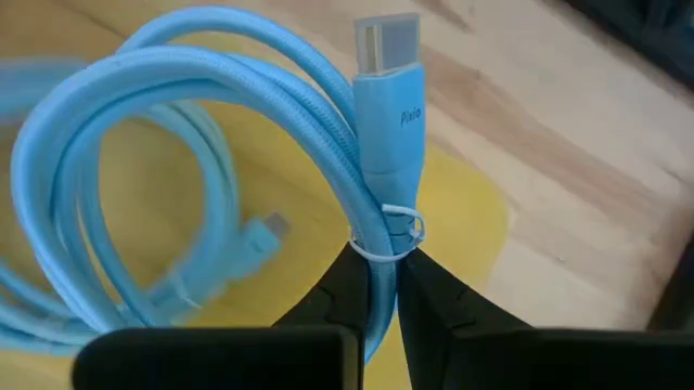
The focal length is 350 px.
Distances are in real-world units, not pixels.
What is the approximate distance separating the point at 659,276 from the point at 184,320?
28.7 cm

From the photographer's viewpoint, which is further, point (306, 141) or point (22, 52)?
point (22, 52)

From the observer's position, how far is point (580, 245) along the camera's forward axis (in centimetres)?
21.8

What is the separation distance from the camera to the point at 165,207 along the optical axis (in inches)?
7.16

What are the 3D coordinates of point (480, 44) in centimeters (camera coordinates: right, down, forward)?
(7.8, -8.9, 20.5)

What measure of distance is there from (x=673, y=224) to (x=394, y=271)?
0.243 metres

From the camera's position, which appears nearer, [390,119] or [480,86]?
[390,119]

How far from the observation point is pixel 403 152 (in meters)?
0.081

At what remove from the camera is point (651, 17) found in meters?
0.202

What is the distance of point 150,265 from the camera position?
181 millimetres

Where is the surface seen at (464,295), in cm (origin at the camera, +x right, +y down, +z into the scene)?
(2.3, 2.0, 7.0)

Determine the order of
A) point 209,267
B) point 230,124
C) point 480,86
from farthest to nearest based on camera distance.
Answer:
point 480,86, point 230,124, point 209,267

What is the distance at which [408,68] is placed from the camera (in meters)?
0.077

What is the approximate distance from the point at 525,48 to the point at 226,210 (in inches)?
7.63

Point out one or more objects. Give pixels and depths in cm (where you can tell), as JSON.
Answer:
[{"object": "plug", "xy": [387, 75], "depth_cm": 7.4}, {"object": "thin tie", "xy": [373, 234]}]

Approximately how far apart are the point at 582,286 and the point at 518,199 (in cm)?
7.1

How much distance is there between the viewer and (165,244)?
0.182 meters

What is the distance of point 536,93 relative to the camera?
21.1 cm
